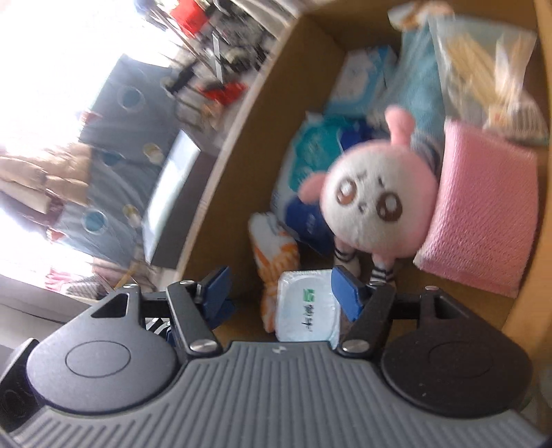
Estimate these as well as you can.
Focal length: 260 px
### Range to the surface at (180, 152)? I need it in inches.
42.7

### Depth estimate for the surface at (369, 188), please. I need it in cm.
17.0

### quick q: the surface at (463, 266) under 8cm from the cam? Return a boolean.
False

